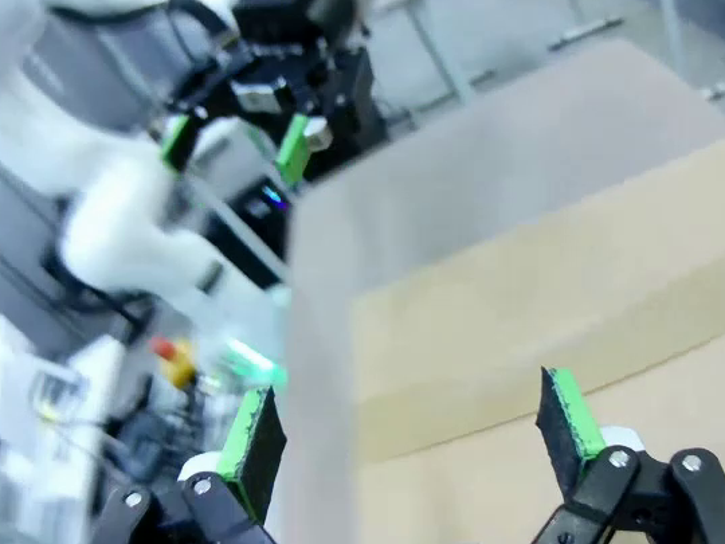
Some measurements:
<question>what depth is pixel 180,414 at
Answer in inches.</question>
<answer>Approximately 32.2 inches.</answer>
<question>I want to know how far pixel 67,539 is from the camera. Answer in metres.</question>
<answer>0.639 metres from the camera.</answer>
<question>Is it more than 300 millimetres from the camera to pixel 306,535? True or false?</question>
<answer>true</answer>
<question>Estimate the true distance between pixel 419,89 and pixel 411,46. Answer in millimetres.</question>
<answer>Roughly 748 millimetres in a straight line.</answer>
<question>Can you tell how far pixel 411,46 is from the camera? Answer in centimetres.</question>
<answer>It's about 333.1 centimetres away.</answer>
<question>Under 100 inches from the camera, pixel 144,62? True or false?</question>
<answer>false</answer>
